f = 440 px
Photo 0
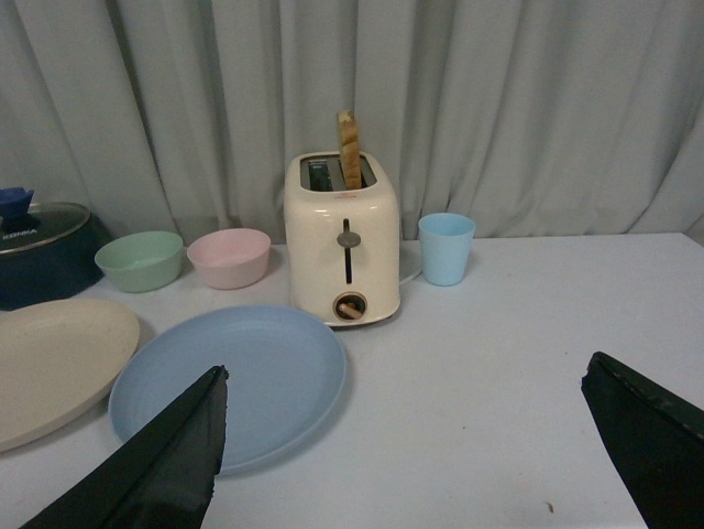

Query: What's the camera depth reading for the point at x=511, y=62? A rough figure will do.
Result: About 0.58 meters
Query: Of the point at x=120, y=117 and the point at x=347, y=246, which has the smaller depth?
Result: The point at x=347, y=246
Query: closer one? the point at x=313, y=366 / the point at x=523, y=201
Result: The point at x=313, y=366
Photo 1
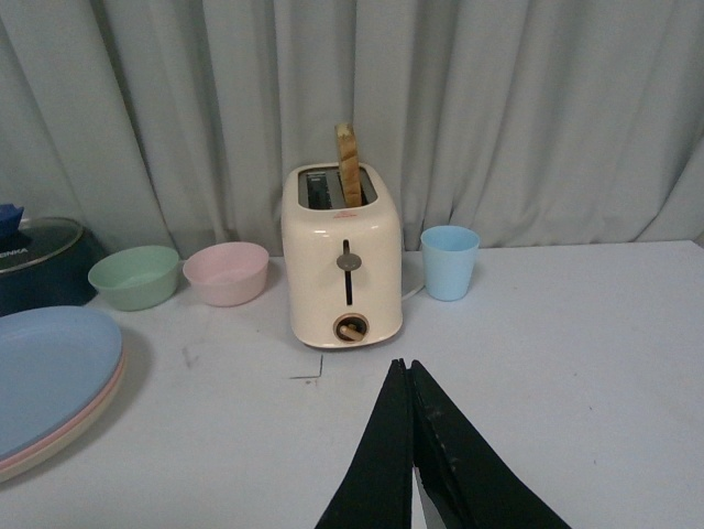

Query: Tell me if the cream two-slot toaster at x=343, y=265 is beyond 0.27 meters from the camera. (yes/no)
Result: Yes
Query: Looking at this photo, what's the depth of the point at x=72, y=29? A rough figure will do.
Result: About 0.50 meters
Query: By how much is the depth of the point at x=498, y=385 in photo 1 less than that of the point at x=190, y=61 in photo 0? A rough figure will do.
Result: 0.08 meters
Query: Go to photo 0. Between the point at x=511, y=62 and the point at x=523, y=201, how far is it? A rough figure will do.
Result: About 0.21 meters
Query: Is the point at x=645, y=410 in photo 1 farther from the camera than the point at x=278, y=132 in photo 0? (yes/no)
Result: No
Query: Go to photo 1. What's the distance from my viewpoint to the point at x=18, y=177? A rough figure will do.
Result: About 0.62 meters
